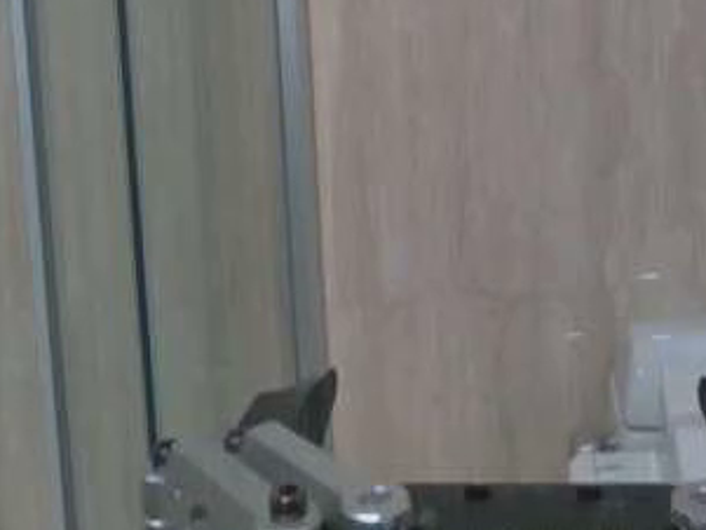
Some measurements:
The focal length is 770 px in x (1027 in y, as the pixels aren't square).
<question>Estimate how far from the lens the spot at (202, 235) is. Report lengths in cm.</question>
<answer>Estimated at 78.6 centimeters.</answer>
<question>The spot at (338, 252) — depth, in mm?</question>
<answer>That's 992 millimeters.</answer>
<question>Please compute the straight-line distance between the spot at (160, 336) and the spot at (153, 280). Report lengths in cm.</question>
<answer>The distance is about 3.2 centimeters.</answer>
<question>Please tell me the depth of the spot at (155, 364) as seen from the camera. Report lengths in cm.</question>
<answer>Close to 60.6 centimeters.</answer>
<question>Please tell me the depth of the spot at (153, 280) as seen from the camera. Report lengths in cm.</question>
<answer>61.2 centimeters, roughly.</answer>
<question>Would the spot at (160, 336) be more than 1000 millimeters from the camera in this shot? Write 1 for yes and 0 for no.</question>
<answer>0</answer>
